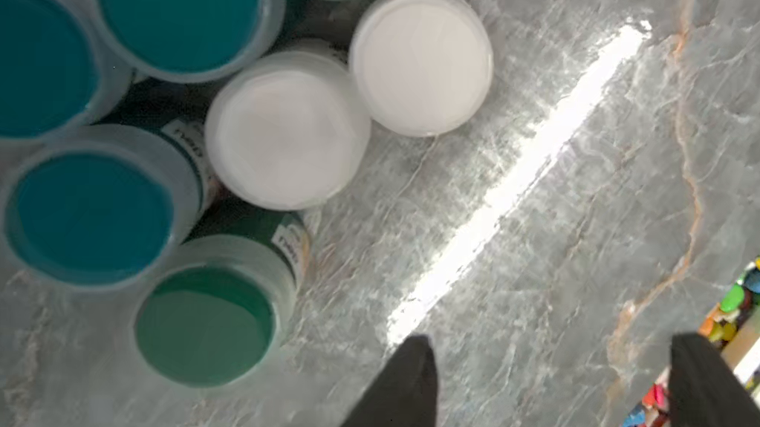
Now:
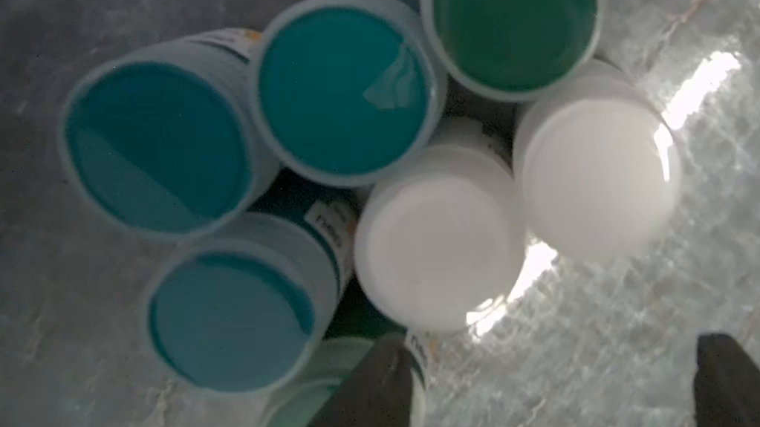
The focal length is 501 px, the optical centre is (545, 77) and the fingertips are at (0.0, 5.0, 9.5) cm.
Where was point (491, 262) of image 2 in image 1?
[335, 145]
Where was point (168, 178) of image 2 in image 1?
[14, 84]
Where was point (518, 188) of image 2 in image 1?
[353, 78]
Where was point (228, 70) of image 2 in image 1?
out of view
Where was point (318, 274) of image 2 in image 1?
[177, 174]
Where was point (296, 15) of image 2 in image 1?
out of view
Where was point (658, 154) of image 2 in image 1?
[471, 42]
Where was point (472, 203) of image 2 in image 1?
[311, 92]
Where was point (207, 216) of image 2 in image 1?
[58, 118]
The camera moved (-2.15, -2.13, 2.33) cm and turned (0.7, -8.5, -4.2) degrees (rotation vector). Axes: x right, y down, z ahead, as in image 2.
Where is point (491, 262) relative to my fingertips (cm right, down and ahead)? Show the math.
In image 1: (335, 145)
Lens distortion: small
With the camera's turn undone = (335, 145) rotated by (-0.7, 8.5, 4.2) degrees = (413, 136)
Disparity in y = 136 - 262 = -126 px
Pixels from centre = 136 - 77 = 59 px
Depth = (focal length · move down - pixels from centre · move ahead) / disparity = (501 · (-2.13) - 59 · 2.33) / (-126) = (-1067.13 - 137.47) / (-126) = -1204.6 / (-126) = 9.6 cm
Right of the camera ≈ -1.0 cm
Down from the camera ≈ 3.3 cm
From the fingertips = (right, down, depth) - fingertips = (-1.0, 3.3, 9.6) - (0.0, 5.0, 9.5) = (-1.0, -1.7, 0.1) cm
Between the fingers? maybe
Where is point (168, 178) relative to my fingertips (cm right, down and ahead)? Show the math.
In image 1: (14, 84)
Lens distortion: small
With the camera's turn undone = (14, 84) rotated by (-0.7, 8.5, 4.2) degrees = (152, 57)
Disparity in y = 57 - 178 = -121 px
Pixels from centre = 57 - 77 = -20 px
Depth = (focal length · move down - pixels from centre · move ahead) / disparity = (501 · (-2.13) - (-20) · 2.33) / (-121) = (-1067.13 - (-46.6)) / (-121) = -1020.53 / (-121) = 8.4 cm
Right of the camera = (x - centre x) · depth / focal length = (168 - 545) · 8.4 / 501 = -6.3 cm
Down from the camera = (y - centre y) · depth / focal length = (178 - 77) · 8.4 / 501 = 1.7 cm
From the fingertips = (right, down, depth) - fingertips = (-6.3, 1.7, 8.4) - (0.0, 5.0, 9.5) = (-6.3, -3.3, -1.1) cm
Between the fingers? no
